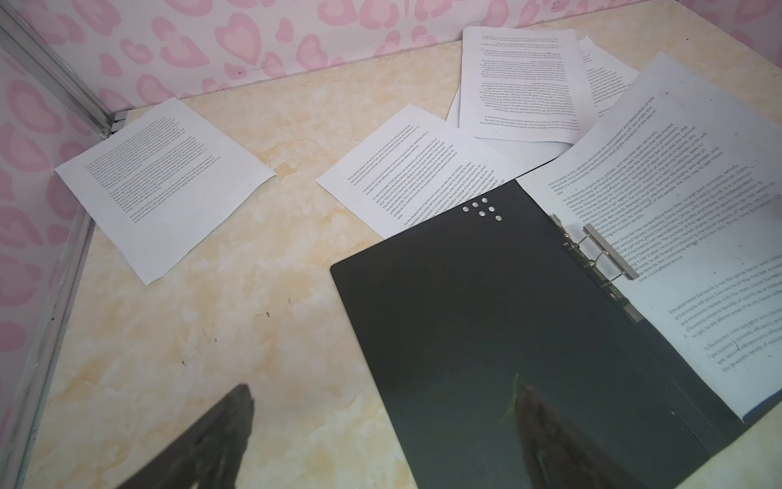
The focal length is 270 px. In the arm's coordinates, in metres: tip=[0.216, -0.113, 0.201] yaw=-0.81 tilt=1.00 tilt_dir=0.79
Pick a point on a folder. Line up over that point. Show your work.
Folder: at (482, 306)
Spot straight below the gripper: (386, 411)
Error right in the image ≈ 0.106 m
Error up in the image ≈ 0.091 m
Image right, in the arm's axes = (cos(yaw), sin(yaw)) = (cos(-0.81), sin(-0.81)) = (0.689, -0.724)
Image up, in the arm's axes = (-sin(yaw), cos(yaw)) = (0.724, 0.689)
Move = error right × image right + error up × image up = 0.106 × (0.689, -0.724) + 0.091 × (0.724, 0.689) = (0.139, -0.014) m
Target = tip + move = (0.216, -0.113) + (0.139, -0.014) = (0.355, -0.127) m
Distance to move = √(0.139² + (-0.014)²) = 0.140 m
Lined up before moving (within 0.02 m)? 0.140 ≥ 0.02, so no
